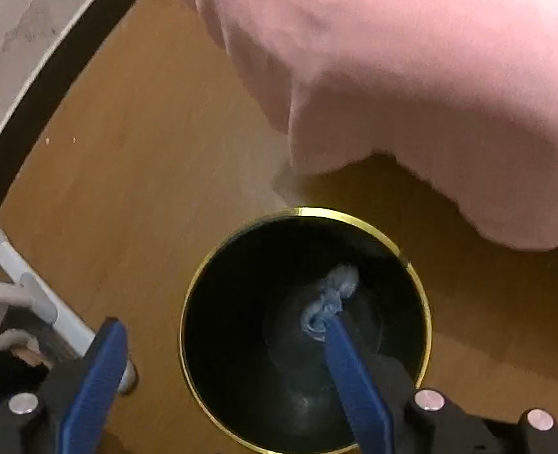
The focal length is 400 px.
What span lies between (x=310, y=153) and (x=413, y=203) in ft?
0.86

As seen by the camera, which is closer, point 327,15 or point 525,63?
point 525,63

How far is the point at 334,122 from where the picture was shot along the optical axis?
0.33 m

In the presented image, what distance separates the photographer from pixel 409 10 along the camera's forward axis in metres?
0.22

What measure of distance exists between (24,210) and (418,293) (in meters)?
0.81

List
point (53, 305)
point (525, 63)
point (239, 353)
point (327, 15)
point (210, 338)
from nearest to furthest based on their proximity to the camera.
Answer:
1. point (525, 63)
2. point (327, 15)
3. point (210, 338)
4. point (239, 353)
5. point (53, 305)

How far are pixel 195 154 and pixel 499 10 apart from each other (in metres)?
0.57

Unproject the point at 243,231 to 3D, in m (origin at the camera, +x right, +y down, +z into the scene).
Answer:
(-0.035, 0.005, 0.388)

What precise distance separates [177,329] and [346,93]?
0.49m

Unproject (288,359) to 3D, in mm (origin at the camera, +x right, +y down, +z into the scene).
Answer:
(15, 180, 529)

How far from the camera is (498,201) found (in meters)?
0.30

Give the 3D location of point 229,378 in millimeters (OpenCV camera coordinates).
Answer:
(-55, 177, 442)

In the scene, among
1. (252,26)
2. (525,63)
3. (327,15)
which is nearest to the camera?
(525,63)

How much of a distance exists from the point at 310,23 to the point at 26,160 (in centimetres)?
81.4

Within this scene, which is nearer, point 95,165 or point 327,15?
point 327,15

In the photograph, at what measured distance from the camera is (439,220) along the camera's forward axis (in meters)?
0.58

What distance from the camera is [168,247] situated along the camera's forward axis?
665 mm

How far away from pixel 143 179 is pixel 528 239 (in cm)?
62.6

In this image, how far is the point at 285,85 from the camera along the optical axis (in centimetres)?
32.9

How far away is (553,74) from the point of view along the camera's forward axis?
186 mm

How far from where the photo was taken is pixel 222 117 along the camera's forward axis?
2.293ft

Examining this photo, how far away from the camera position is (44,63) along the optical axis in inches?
28.53

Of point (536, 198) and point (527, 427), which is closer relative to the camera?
point (527, 427)
